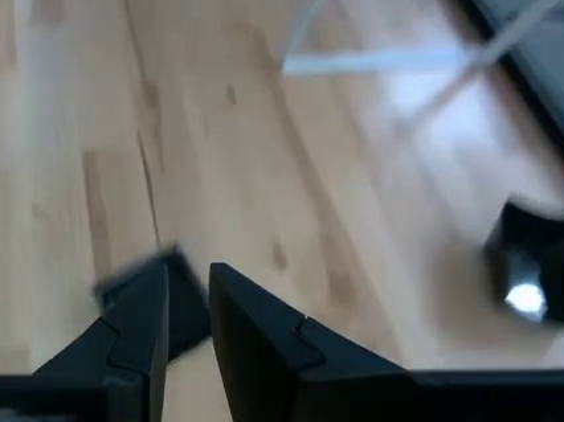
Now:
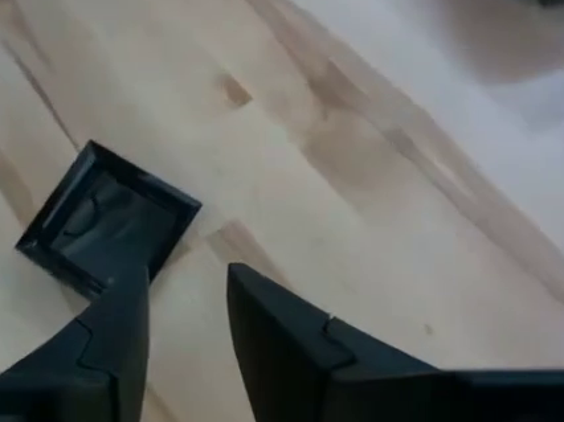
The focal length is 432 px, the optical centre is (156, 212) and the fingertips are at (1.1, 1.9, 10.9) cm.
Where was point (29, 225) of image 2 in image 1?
[102, 278]
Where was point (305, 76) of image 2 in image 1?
[328, 274]
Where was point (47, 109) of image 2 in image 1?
[149, 202]
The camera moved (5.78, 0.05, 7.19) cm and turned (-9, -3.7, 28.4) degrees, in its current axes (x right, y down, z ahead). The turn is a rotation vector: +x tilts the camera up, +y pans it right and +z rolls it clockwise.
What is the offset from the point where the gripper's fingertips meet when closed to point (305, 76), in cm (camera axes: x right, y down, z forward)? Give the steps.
Match in image 1: (328, 274)
Lens distortion: small
Without the rotation = (328, 274) rotated by (9, 3.7, -28.4) degrees = (354, 110)
Parallax in x = 354 - 305 = 49 px
Pixels from centre = 354 - 156 = 198 px
Depth = (focal length * move right - pixels from centre * move ahead) / parallax = (432 * 5.78 - 198 * 7.19) / 49 = (2496.96 - 1423.62) / 49 = 1073.34 / 49 = 21.9 cm
Right of the camera = (x - centre x) * depth / focal length = (305 - 156) * 21.9 / 432 = 7.6 cm
Down from the camera = (y - centre y) * depth / focal length = (76 - 212) * 21.9 / 432 = -6.9 cm
From the fingertips = (right, down, depth) - fingertips = (7.6, -6.9, 21.9) - (1.1, 1.9, 10.9) = (6.5, -8.8, 11.0) cm
Between the fingers? no
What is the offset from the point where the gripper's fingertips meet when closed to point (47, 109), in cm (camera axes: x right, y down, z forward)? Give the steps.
Match in image 1: (149, 202)
Lens distortion: small
Without the rotation = (149, 202) rotated by (9, 3.7, -28.4) degrees = (155, 134)
Parallax in x = 155 - 47 = 108 px
Pixels from centre = 155 - 156 = -1 px
Depth = (focal length * move right - pixels from centre * move ahead) / parallax = (432 * 5.78 - (-1) * 7.19) / 108 = (2496.96 - (-7.19)) / 108 = 2504.15 / 108 = 23.2 cm
Right of the camera = (x - centre x) * depth / focal length = (47 - 156) * 23.2 / 432 = -5.9 cm
Down from the camera = (y - centre y) * depth / focal length = (109 - 212) * 23.2 / 432 = -5.5 cm
From the fingertips = (right, down, depth) - fingertips = (-5.9, -5.5, 23.2) - (1.1, 1.9, 10.9) = (-7.0, -7.4, 12.3) cm
Between the fingers? no
